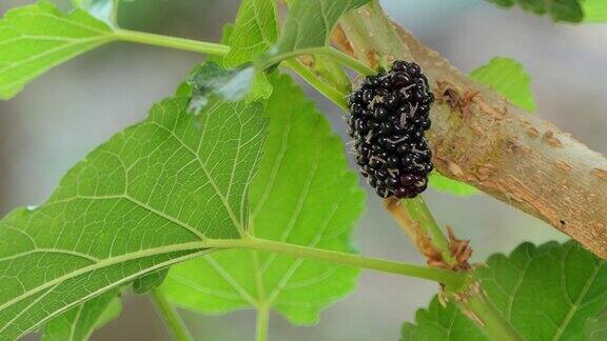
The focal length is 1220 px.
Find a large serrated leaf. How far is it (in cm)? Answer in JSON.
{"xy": [284, 215], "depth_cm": 26.2}
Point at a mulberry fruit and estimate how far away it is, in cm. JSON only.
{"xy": [392, 131], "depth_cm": 20.5}
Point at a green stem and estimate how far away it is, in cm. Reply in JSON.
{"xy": [356, 260], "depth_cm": 22.7}
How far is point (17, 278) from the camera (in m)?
0.205
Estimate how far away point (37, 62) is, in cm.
24.8
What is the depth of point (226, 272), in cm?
27.6
